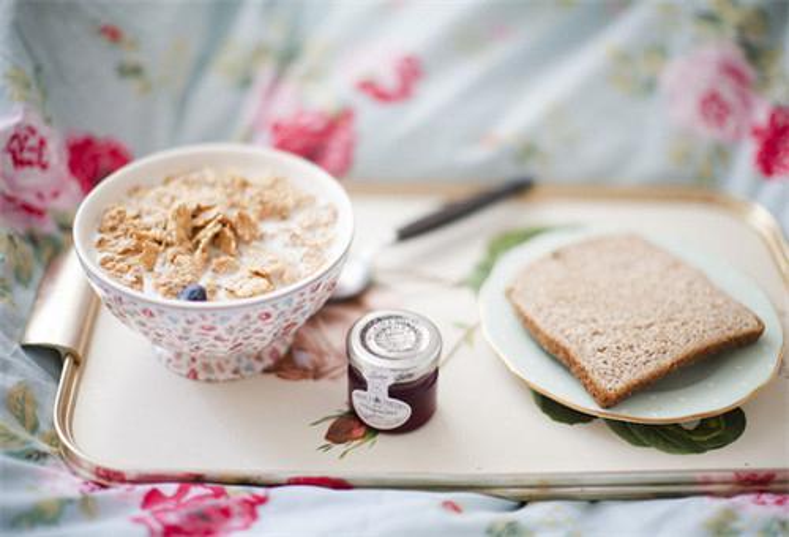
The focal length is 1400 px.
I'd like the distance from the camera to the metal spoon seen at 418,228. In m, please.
0.772 meters

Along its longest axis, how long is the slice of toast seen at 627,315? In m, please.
0.128 meters

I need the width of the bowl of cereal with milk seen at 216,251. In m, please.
0.126 meters

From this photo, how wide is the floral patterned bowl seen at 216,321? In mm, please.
118 millimeters

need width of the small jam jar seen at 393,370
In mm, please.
41 millimeters

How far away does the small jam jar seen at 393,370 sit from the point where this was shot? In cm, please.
63.1 centimeters

